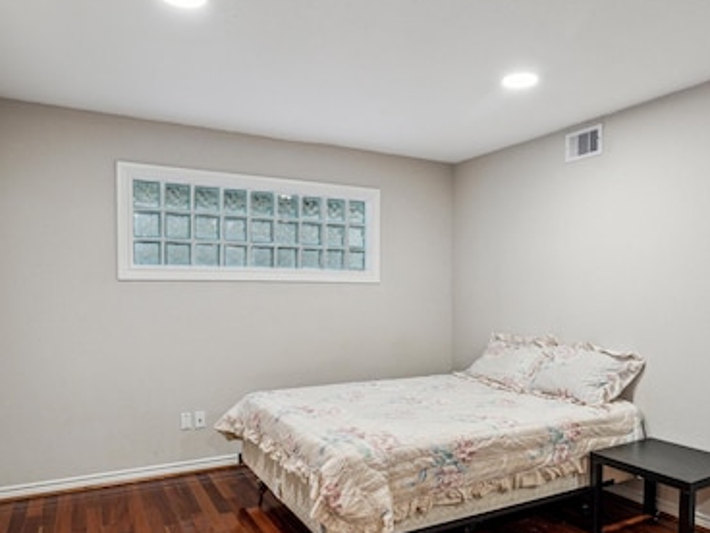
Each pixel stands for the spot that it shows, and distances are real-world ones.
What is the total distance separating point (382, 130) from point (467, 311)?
1.76 metres

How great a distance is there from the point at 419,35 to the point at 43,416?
3.11 m

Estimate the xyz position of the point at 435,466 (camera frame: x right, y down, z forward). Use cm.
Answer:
(38, 93, 250)

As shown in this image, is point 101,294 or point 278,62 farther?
point 101,294

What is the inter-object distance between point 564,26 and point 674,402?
2.12m

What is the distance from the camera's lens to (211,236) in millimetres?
4121

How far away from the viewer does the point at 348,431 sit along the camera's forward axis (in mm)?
2639

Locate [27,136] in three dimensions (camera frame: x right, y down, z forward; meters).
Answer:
(-1.98, -0.77, 3.59)

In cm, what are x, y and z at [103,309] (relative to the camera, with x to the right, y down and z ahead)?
(-163, 30, 371)

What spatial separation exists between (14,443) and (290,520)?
180 cm

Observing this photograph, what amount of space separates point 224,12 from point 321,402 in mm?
2076

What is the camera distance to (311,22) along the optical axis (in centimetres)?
249

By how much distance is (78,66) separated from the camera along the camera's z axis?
119 inches

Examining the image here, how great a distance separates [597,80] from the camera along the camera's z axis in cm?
306

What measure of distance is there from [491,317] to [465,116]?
5.52ft

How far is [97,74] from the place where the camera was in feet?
10.2

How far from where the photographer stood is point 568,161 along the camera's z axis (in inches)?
153

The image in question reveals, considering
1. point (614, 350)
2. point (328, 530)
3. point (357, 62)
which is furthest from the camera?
point (614, 350)

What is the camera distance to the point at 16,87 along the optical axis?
3354 mm

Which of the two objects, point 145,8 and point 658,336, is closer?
point 145,8

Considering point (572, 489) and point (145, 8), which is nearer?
point (145, 8)

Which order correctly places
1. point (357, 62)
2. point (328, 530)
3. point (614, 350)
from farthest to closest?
point (614, 350), point (357, 62), point (328, 530)

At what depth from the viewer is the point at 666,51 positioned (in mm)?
2682
